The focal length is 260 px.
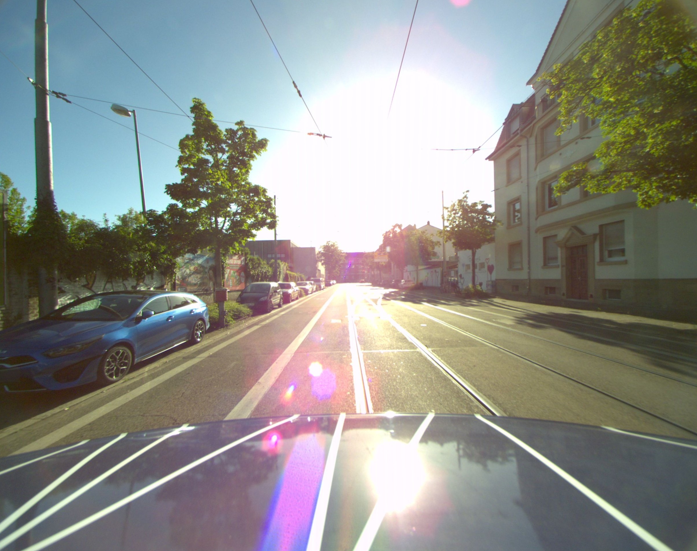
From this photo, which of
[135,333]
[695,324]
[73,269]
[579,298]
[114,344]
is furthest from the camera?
[579,298]

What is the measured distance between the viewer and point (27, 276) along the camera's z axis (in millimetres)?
6198

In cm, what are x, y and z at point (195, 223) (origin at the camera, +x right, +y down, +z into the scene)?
(-635, -216, 1083)

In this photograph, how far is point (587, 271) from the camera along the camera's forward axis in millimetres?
13483

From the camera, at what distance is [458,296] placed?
22.2m

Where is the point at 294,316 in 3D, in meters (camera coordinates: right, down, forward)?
(-2.53, 1.95, 12.21)

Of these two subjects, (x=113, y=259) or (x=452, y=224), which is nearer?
(x=113, y=259)

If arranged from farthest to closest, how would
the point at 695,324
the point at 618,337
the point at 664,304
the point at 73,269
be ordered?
the point at 664,304 > the point at 695,324 > the point at 618,337 > the point at 73,269

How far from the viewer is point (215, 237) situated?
31.1ft

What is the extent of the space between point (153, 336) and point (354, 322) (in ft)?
22.2

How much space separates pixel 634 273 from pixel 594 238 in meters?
2.22

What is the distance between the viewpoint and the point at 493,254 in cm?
2190

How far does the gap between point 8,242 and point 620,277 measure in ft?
67.0

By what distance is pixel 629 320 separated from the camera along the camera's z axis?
979 centimetres

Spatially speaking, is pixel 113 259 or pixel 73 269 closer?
pixel 73 269

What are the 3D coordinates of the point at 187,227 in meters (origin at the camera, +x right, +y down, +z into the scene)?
(-5.30, -1.57, 8.57)

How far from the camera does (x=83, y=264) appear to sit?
7410mm

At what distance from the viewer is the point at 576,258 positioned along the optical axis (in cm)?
1437

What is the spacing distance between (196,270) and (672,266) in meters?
20.1

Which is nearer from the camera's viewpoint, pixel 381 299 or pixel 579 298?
pixel 579 298

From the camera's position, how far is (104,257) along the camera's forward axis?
26.7 ft

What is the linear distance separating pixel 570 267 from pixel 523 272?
3916 mm

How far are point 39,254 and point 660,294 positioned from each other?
19895 millimetres
